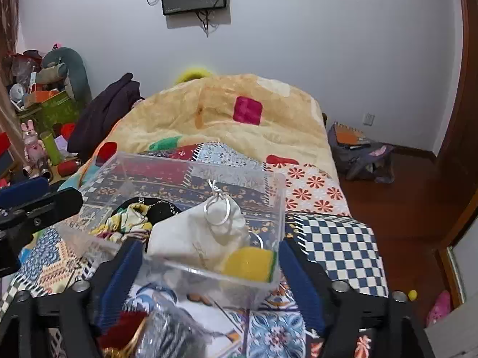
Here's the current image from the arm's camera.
the yellow-green sponge_width = 1.1 inches.
distant one of the yellow-green sponge, the orange quilt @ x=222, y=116 = The orange quilt.
shallower of the white drawstring pouch and the floral cloth = The white drawstring pouch.
